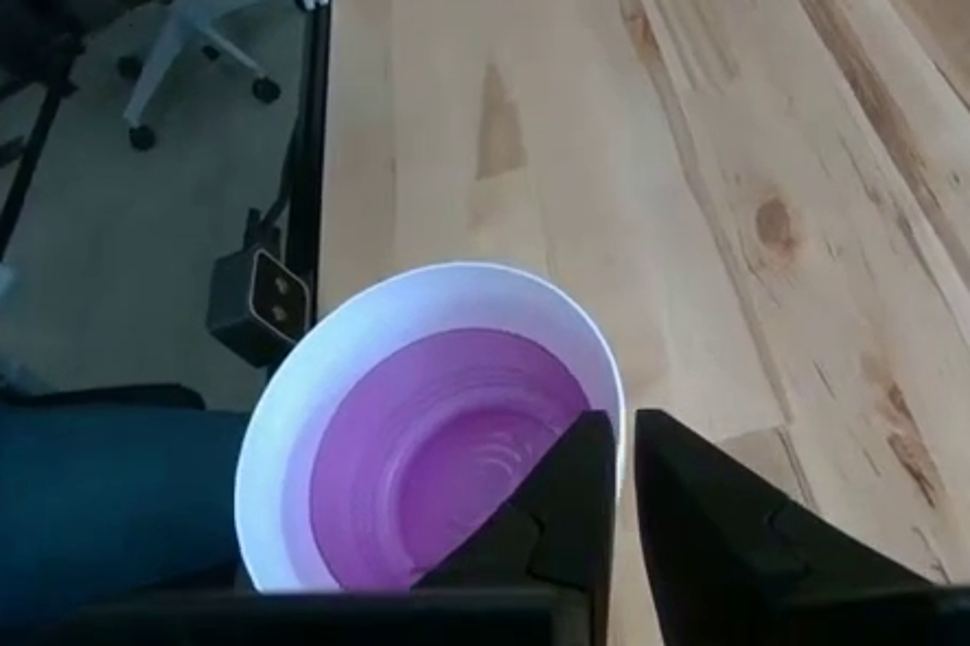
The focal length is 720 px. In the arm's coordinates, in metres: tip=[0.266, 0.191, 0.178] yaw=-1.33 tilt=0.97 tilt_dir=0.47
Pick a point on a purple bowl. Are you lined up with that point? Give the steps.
Purple bowl: at (423, 456)
Where the gripper would land, going straight down: (758, 636)
Offset right in the image ~ -0.138 m
Offset up in the image ~ 0.082 m
Image right, in the arm's axes = (cos(yaw), sin(yaw)) = (cos(-1.33), sin(-1.33)) = (0.238, -0.971)
Image up, in the arm's axes = (-sin(yaw), cos(yaw)) = (0.971, 0.238)
Move = offset right * image right + offset up * image up = -0.138 * (0.238, -0.971) + 0.082 * (0.971, 0.238) = (0.047, 0.154) m
Target = tip + move = (0.266, 0.191) + (0.047, 0.154) = (0.313, 0.345) m
Distance to move = sqrt(0.047**2 + 0.154**2) = 0.161 m
Lined up (within 0.02 m)? 0.161 >= 0.02, so no
